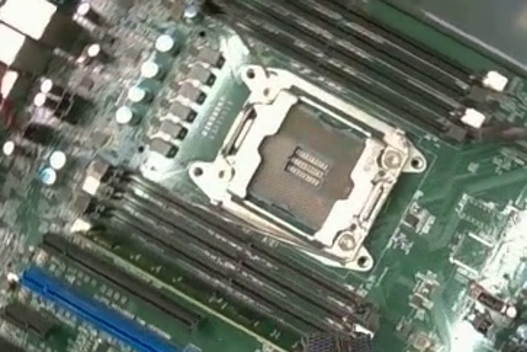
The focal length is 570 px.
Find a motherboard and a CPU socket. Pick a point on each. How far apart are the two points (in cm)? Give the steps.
Motherboard: pixel (253, 160), depth ~ 28.6 cm
CPU socket: pixel (307, 168), depth ~ 28.8 cm
Gap in the image plane ~ 2.7 cm
Depth gap = 28.8 - 28.6 = 0.2 cm
Straight-line distance = sqrt(gap in the image plane**2 + depth gap**2) = sqrt(2.7**2 + 0.2**2) = 2.7 cm
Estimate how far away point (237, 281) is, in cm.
28.7
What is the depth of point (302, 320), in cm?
28.6
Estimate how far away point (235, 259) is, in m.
0.287
